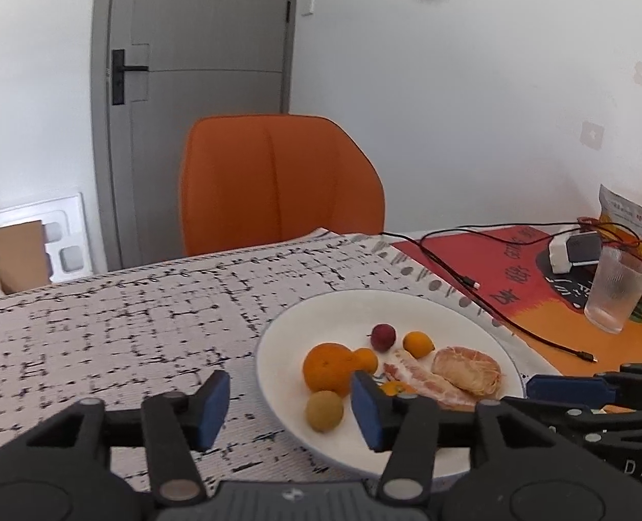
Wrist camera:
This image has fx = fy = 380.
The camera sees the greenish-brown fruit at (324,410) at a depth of 23.8 cm.
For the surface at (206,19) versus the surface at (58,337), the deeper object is the surface at (206,19).
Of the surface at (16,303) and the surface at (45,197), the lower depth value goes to the surface at (16,303).
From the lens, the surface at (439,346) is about 32.8 cm away.
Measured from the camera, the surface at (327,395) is 24.8 cm away.
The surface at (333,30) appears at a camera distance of 132.1 cm.
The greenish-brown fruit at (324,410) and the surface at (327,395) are 1.2 cm apart.
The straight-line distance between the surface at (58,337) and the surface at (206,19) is 152.7 cm.
